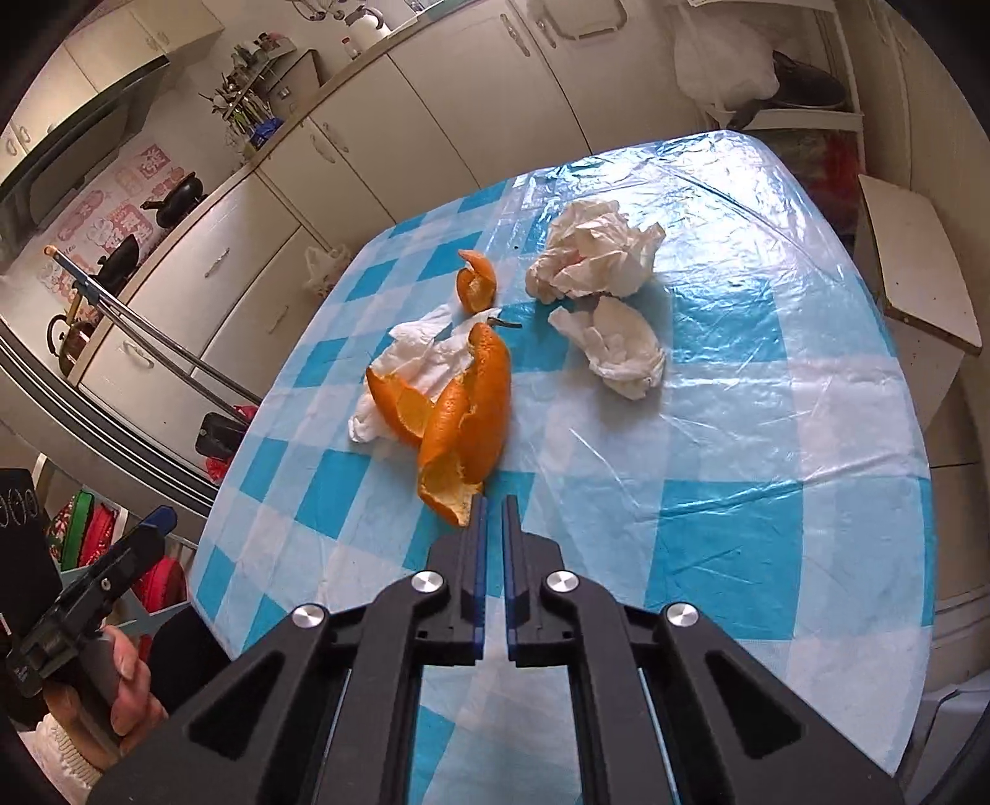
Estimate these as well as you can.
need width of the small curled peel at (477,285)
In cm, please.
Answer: around 2.9 cm
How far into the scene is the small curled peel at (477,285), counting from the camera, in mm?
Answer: around 247 mm
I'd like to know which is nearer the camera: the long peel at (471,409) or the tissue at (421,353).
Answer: the long peel
